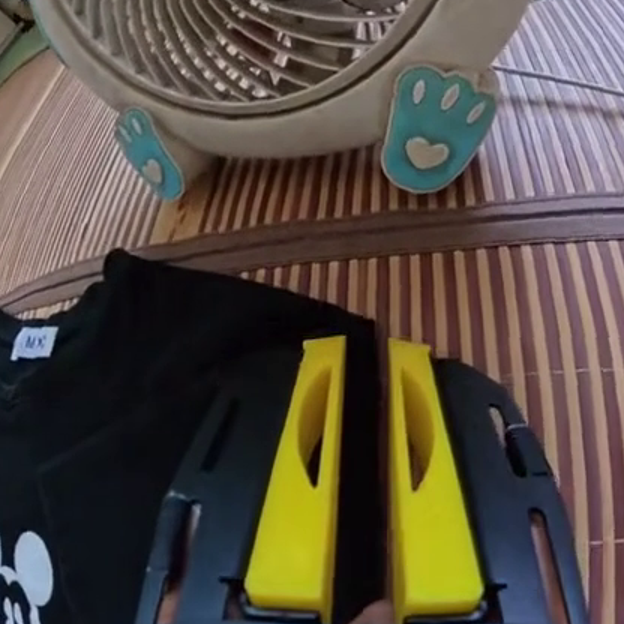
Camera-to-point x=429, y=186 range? It's roughly 31.4 centimetres from the lens.
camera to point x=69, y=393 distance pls Its depth is about 37.4 centimetres.
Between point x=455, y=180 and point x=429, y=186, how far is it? It's about 3.4 centimetres.
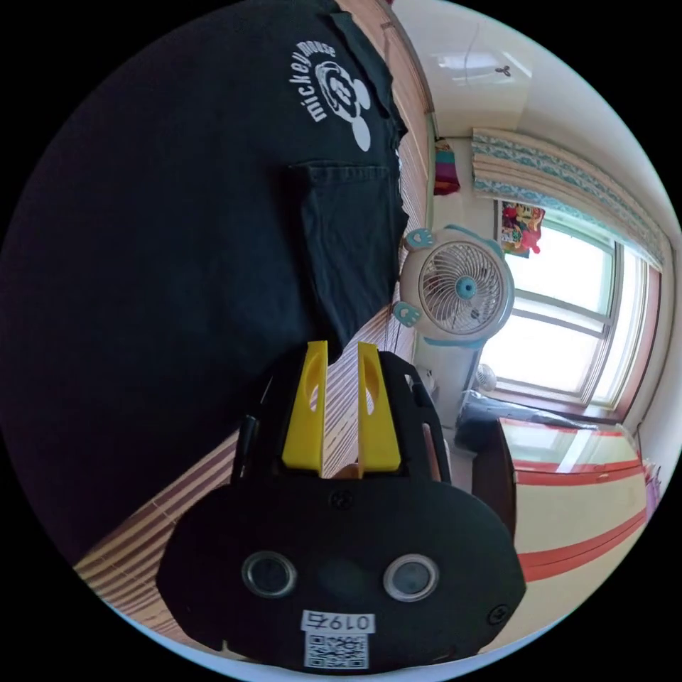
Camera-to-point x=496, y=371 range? It's roughly 232.3 centimetres from the lens.
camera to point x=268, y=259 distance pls Its depth is about 17.2 centimetres.
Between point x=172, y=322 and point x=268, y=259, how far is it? It's about 10.3 centimetres.
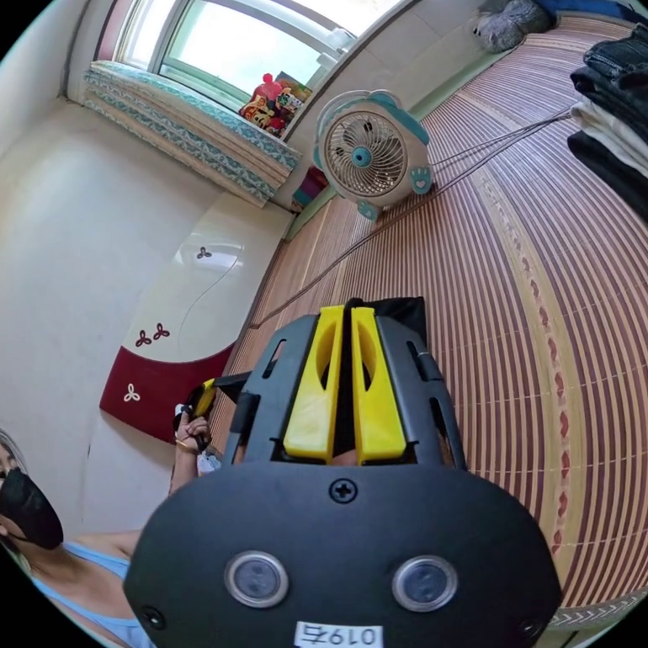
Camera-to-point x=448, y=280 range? It's roughly 50.0 centimetres from the lens.
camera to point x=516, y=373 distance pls Its depth is about 29.6 centimetres.
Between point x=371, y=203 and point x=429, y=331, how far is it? It's about 64.2 centimetres.
